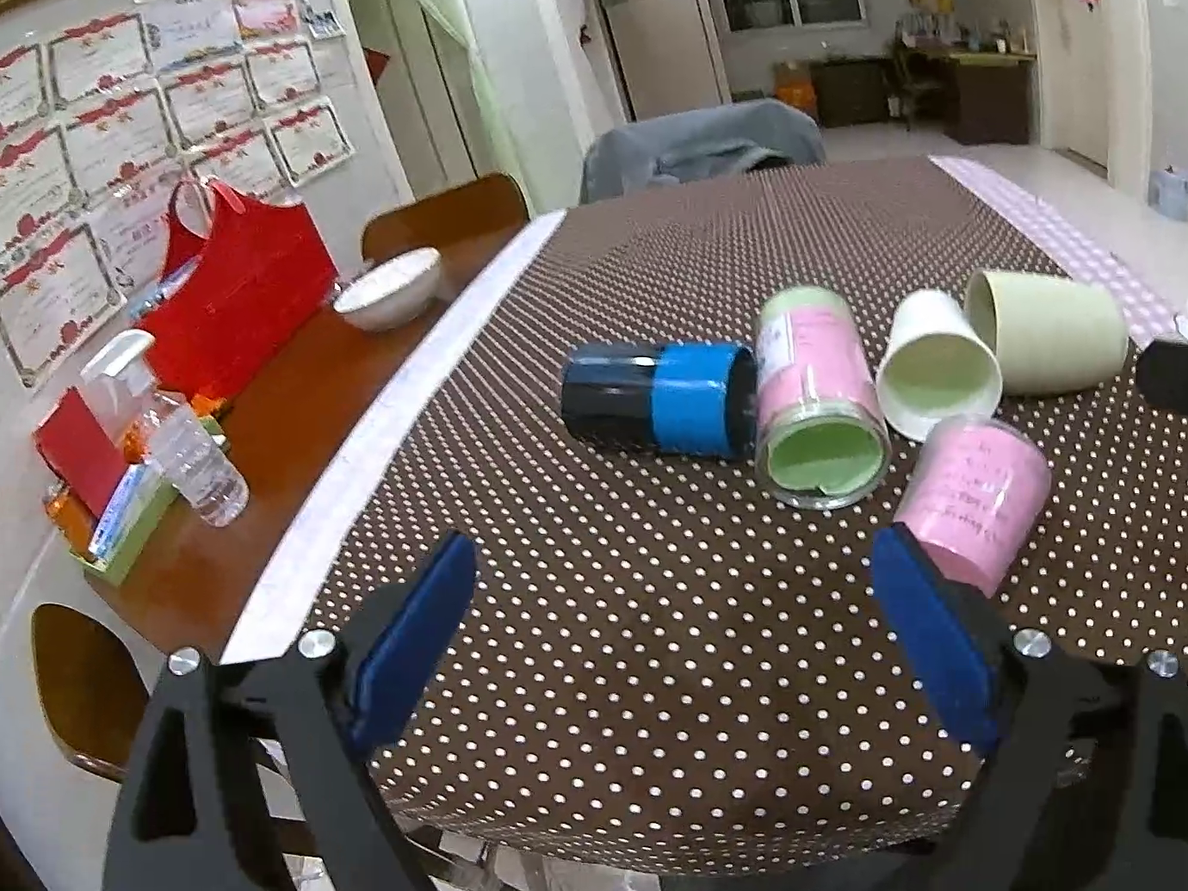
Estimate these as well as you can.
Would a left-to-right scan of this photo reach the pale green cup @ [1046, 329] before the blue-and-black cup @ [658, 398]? No.
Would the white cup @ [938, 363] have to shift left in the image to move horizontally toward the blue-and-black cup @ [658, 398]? Yes.
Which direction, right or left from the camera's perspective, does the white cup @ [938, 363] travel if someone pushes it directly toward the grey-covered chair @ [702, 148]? Left.
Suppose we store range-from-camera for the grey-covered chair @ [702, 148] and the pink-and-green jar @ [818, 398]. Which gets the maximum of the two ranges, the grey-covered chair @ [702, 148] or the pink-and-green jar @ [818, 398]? The grey-covered chair.
